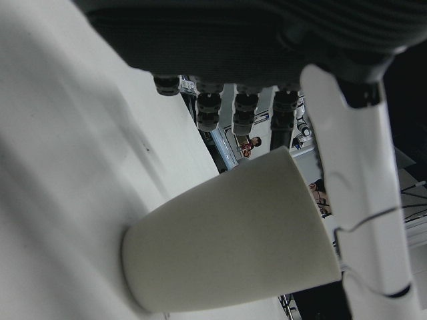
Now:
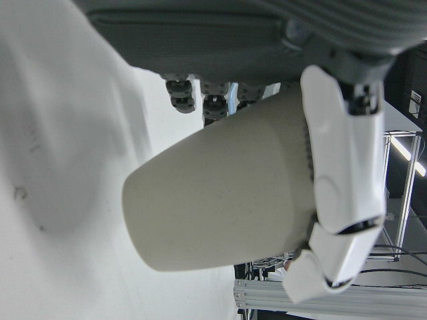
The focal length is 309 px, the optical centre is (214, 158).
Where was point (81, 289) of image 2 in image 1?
out of view
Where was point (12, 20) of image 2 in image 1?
[114, 201]
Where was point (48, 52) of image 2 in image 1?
[132, 203]
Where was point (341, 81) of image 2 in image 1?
on the gripper
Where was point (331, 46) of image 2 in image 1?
on the gripper
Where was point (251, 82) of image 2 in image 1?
on the gripper
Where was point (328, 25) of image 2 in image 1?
on the gripper
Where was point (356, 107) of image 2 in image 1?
on the gripper
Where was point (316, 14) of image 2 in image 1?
on the gripper
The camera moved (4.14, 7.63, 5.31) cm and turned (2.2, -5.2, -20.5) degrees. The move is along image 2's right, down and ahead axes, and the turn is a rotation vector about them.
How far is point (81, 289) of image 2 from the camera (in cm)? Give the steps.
In image 1: out of view, so can't triangulate
Depth ≈ 18.3 cm
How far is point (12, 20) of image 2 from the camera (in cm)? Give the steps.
In image 1: (114, 201)
Lens distortion: small
Corrected for the turn = (114, 201) rotated by (-2.2, 5.2, 20.5) degrees = (133, 180)
Disparity in y = 180 - 20 = 160 px
Pixels from centre = 180 - 158 = 22 px
Depth = (focal length × move down - pixels from centre × move ahead) / disparity = (309 × 7.63 - 22 × 5.31) / 160 = (2357.67 - 116.82) / 160 = 2240.85 / 160 = 14.0 cm
